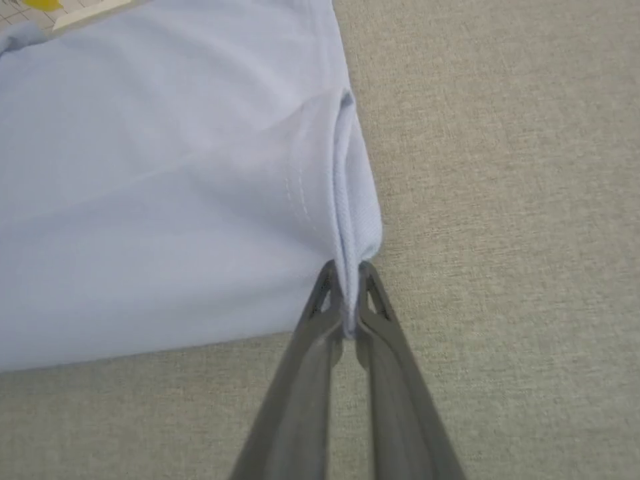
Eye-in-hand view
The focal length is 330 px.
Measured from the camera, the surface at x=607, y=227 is 0.139 m away.
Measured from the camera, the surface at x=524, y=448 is 0.121 m away.
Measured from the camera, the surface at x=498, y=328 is 0.136 m away.
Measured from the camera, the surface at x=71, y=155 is 0.209 m away.
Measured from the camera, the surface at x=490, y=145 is 0.160 m away.
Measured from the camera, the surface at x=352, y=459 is 0.132 m away.
